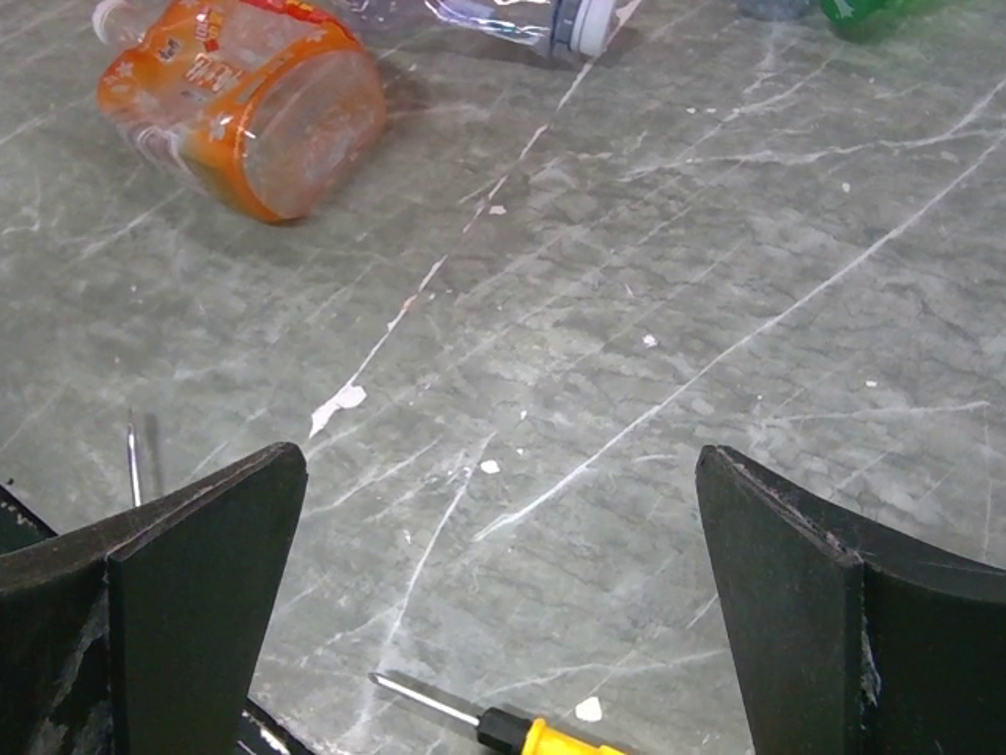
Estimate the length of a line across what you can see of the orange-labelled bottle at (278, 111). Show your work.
Real span ~ 15.4 cm
Edges: (102, 111), (384, 111)
Span in the image = 384 - 102 = 282 px
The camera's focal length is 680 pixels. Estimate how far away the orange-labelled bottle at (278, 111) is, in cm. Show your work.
Depth = focal length * real span / span in the image = 680 * 15.4 / 282 = 37.1 cm
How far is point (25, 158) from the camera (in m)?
0.438
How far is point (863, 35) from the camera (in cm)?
38.2
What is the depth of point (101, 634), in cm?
8.1
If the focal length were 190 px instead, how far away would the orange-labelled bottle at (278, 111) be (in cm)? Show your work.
Depth = focal length * real span / span in the image = 190 * 15.4 / 282 = 10.4 cm
